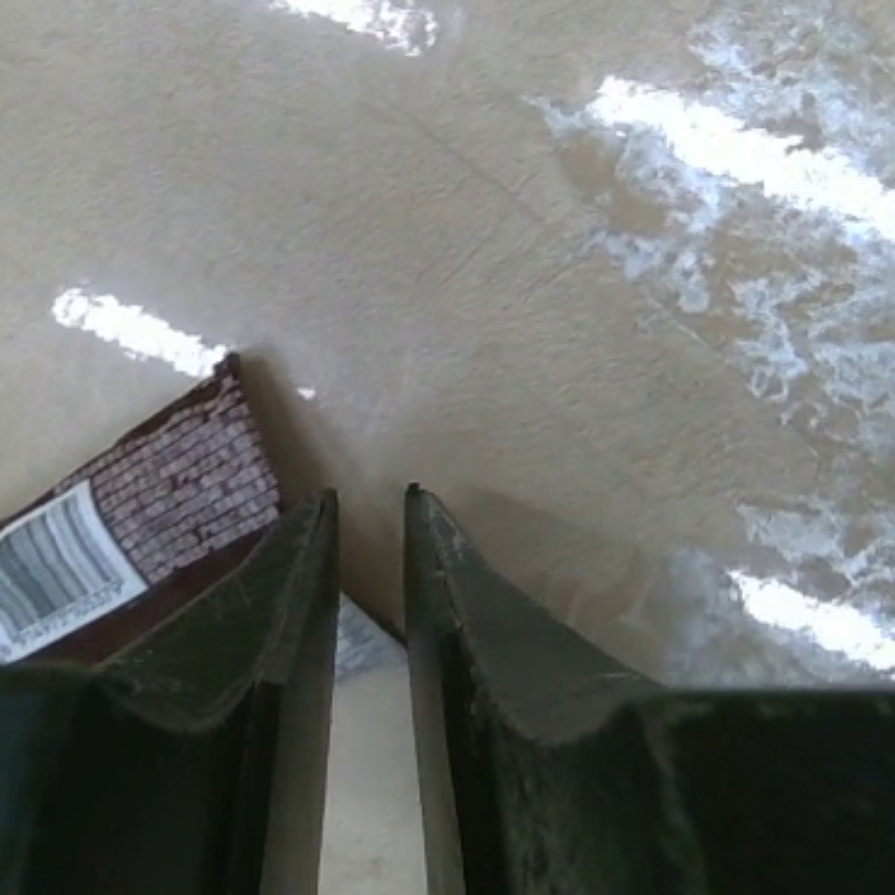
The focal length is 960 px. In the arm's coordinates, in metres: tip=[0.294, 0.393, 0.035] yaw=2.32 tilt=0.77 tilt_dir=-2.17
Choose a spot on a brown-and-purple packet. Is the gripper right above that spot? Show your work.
Brown-and-purple packet: pixel (170, 508)
Going straight down, the gripper lands at: (391, 482)
Error right in the picture ≈ -0.033 m
Error up in the picture ≈ -0.002 m
Picture right, in the arm's axes = (cos(yaw), sin(yaw)) = (cos(2.32), sin(2.32)) = (-0.681, 0.732)
Picture up, in the arm's axes = (-sin(yaw), cos(yaw)) = (-0.732, -0.681)
Move = error right × picture right + error up × picture up = -0.033 × (-0.681, 0.732) + (-0.002) × (-0.732, -0.681) = (0.024, -0.023) m
New position = tip + move = (0.294, 0.393) + (0.024, -0.023) = (0.318, 0.370) m
Length of the move = √(0.024² + (-0.023)²) = 0.033 m
Lined up (within 0.02 m)? 0.033 ≥ 0.02, so no
